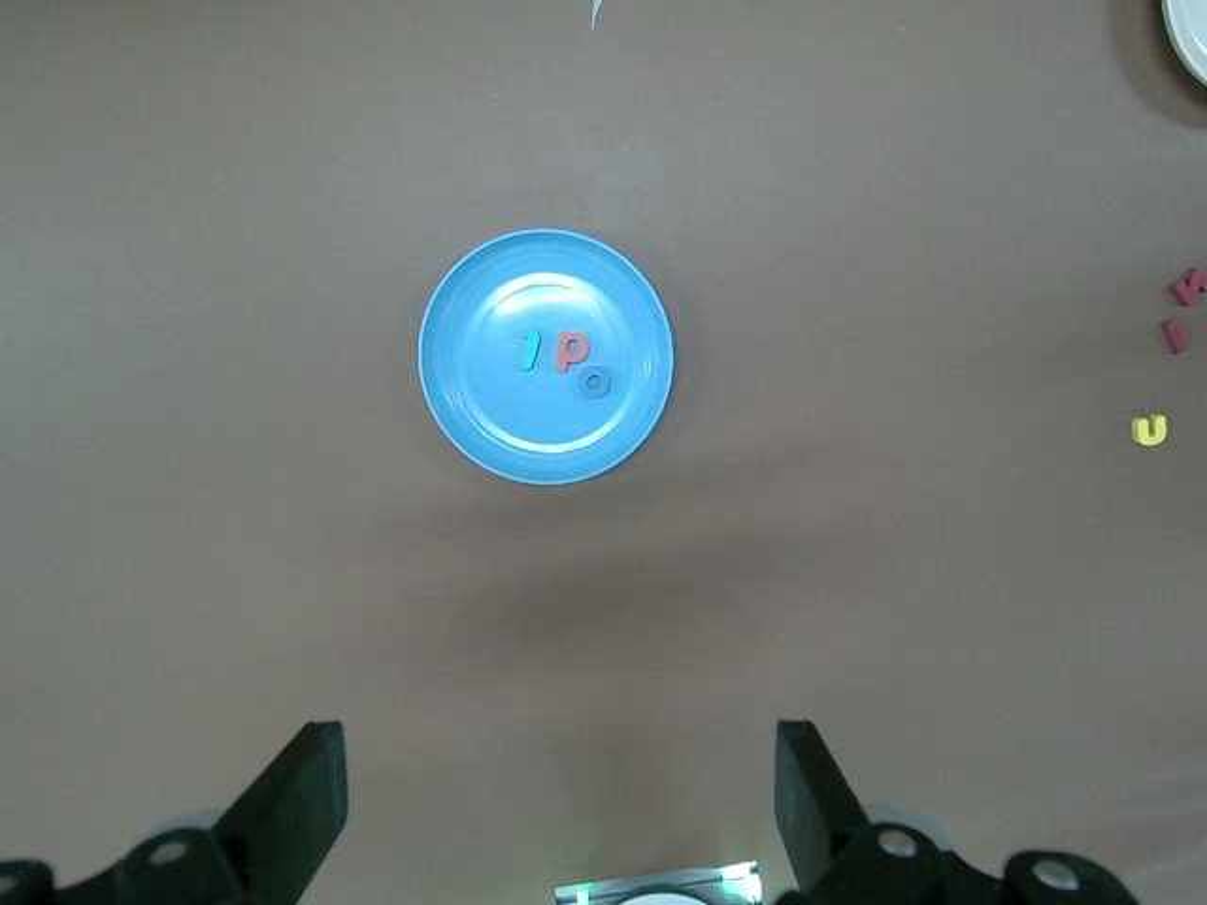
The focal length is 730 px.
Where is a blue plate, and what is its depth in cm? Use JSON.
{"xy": [547, 353], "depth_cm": 58.3}
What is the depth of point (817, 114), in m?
0.554
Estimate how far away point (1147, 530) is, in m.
0.622
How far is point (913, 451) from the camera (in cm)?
60.7
